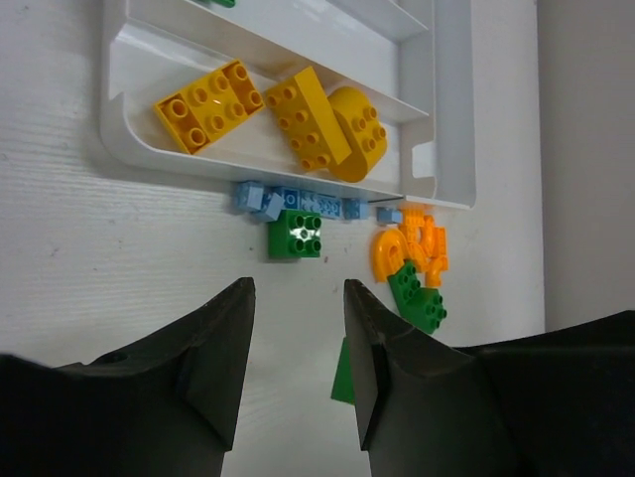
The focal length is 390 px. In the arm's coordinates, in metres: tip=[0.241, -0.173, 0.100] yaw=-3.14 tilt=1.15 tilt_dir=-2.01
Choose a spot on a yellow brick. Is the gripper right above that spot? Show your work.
Yellow brick: at (355, 114)
Going straight down, the gripper lands at: (187, 283)
Error right in the picture ~ 0.097 m
Error up in the picture ~ 0.114 m
Picture right, in the arm's axes = (cos(yaw), sin(yaw)) = (cos(-3.14), sin(-3.14)) = (-1.000, -0.002)
Picture up, in the arm's axes = (-sin(yaw), cos(yaw)) = (0.002, -1.000)
Move = error right * picture right + error up * picture up = 0.097 * (-1.000, -0.002) + 0.114 * (0.002, -1.000) = (-0.097, -0.114) m
New position = tip + move = (0.241, -0.173) + (-0.097, -0.114) = (0.144, -0.287) m
Length of the move = sqrt((-0.097)**2 + (-0.114)**2) = 0.150 m
Lined up (within 0.02 m)? 0.150 >= 0.02, so no
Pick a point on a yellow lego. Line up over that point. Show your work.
Yellow lego: at (199, 113)
Going straight down, the gripper lands at: (187, 283)
Error right in the picture ~ -0.007 m (as if seen from straight overhead; perspective puts the point's pixel right of the landing spot)
Error up in the picture ~ 0.091 m
Picture right, in the arm's axes = (cos(yaw), sin(yaw)) = (cos(-3.14), sin(-3.14)) = (-1.000, -0.002)
Picture up, in the arm's axes = (-sin(yaw), cos(yaw)) = (0.002, -1.000)
Move = error right * picture right + error up * picture up = -0.007 * (-1.000, -0.002) + 0.091 * (0.002, -1.000) = (0.007, -0.091) m
New position = tip + move = (0.241, -0.173) + (0.007, -0.091) = (0.248, -0.264) m
Length of the move = sqrt(0.007**2 + (-0.091)**2) = 0.091 m
Already lined up (within 0.02 m)? 0.091 >= 0.02, so no
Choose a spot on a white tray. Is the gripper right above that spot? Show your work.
White tray: at (404, 52)
Going straight down, the gripper lands at: (187, 283)
Error right in the picture ~ 0.200 m
Error up in the picture ~ 0.214 m
Picture right, in the arm's axes = (cos(yaw), sin(yaw)) = (cos(-3.14), sin(-3.14)) = (-1.000, -0.002)
Picture up, in the arm's axes = (-sin(yaw), cos(yaw)) = (0.002, -1.000)
Move = error right * picture right + error up * picture up = 0.200 * (-1.000, -0.002) + 0.214 * (0.002, -1.000) = (-0.200, -0.214) m
New position = tip + move = (0.241, -0.173) + (-0.200, -0.214) = (0.041, -0.387) m
Length of the move = sqrt((-0.200)**2 + (-0.214)**2) = 0.293 m
Lined up (within 0.02 m)? 0.293 >= 0.02, so no
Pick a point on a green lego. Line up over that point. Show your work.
Green lego: at (294, 234)
Going straight down, the gripper lands at: (187, 283)
Error right in the picture ~ 0.064 m
Error up in the picture ~ 0.031 m
Picture right, in the arm's axes = (cos(yaw), sin(yaw)) = (cos(-3.14), sin(-3.14)) = (-1.000, -0.002)
Picture up, in the arm's axes = (-sin(yaw), cos(yaw)) = (0.002, -1.000)
Move = error right * picture right + error up * picture up = 0.064 * (-1.000, -0.002) + 0.031 * (0.002, -1.000) = (-0.064, -0.031) m
New position = tip + move = (0.241, -0.173) + (-0.064, -0.031) = (0.177, -0.204) m
Length of the move = sqrt((-0.064)**2 + (-0.031)**2) = 0.071 m
Already lined up (within 0.02 m)? 0.071 >= 0.02, so no
